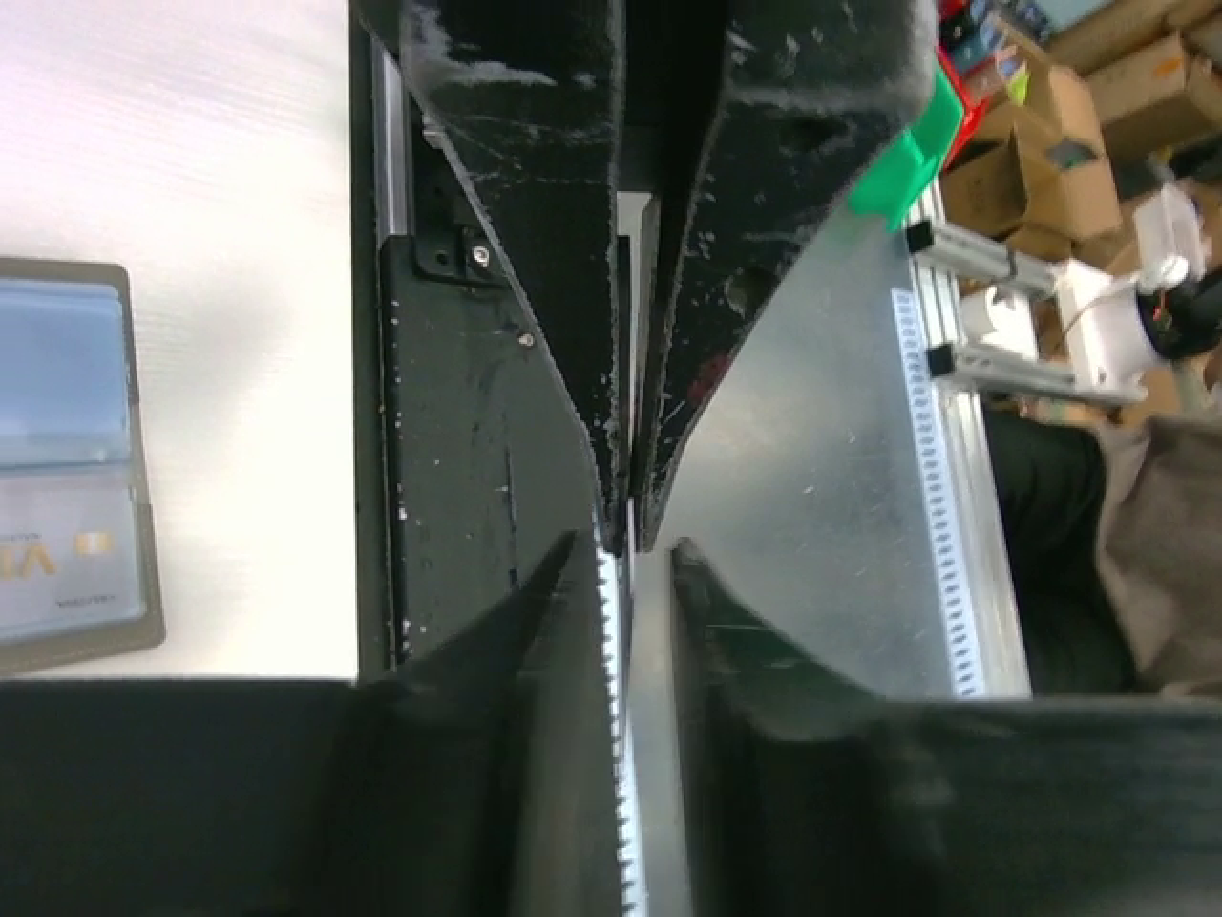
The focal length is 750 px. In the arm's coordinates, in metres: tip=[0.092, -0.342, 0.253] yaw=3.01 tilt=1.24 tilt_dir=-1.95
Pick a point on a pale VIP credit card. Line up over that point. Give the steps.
Pale VIP credit card: at (69, 535)
Spot straight below the gripper: (329, 625)
Gap right in the image ≈ -0.104 m
Gap up in the image ≈ 0.029 m
Image right, in the arm's axes = (cos(yaw), sin(yaw)) = (cos(3.01), sin(3.01)) = (-0.991, 0.131)
Image up, in the arm's axes = (-sin(yaw), cos(yaw)) = (-0.131, -0.991)
Move = gap right × image right + gap up × image up = -0.104 × (-0.991, 0.131) + 0.029 × (-0.131, -0.991) = (0.099, -0.042) m
Goal = tip + move = (0.092, -0.342) + (0.099, -0.042) = (0.191, -0.384) m
Distance to move = √(0.099² + (-0.042)²) = 0.108 m
Already lined up (within 0.02 m)? 0.108 ≥ 0.02, so no
